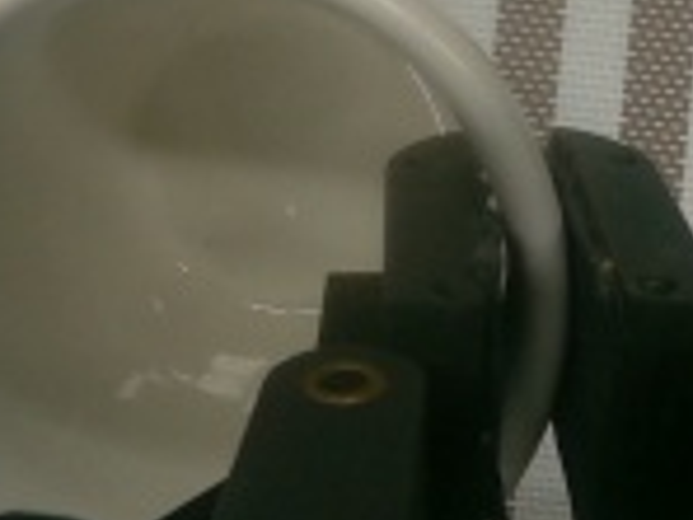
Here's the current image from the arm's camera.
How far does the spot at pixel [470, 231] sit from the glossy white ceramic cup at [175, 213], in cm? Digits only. 8.1
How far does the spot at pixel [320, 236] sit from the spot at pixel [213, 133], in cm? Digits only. 2.4
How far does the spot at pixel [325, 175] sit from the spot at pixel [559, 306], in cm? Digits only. 7.3
